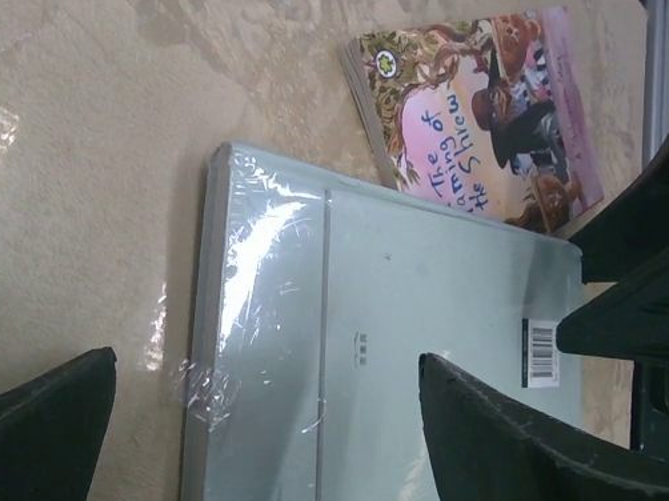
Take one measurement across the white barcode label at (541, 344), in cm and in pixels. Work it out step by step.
Real size ~ 3.2 cm
Endpoints: (541, 321), (541, 387)
Apparent size = 387 - 321 = 66 px
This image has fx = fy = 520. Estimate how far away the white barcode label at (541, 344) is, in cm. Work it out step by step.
Distance from the camera = focal length * real size / apparent size = 520 * 3.2 / 66 = 25.2 cm
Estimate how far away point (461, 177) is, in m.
0.260
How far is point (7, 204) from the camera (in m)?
0.147
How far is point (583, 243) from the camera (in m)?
0.291
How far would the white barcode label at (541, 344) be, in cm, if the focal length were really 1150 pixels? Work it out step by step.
Distance from the camera = focal length * real size / apparent size = 1150 * 3.2 / 66 = 55.8 cm
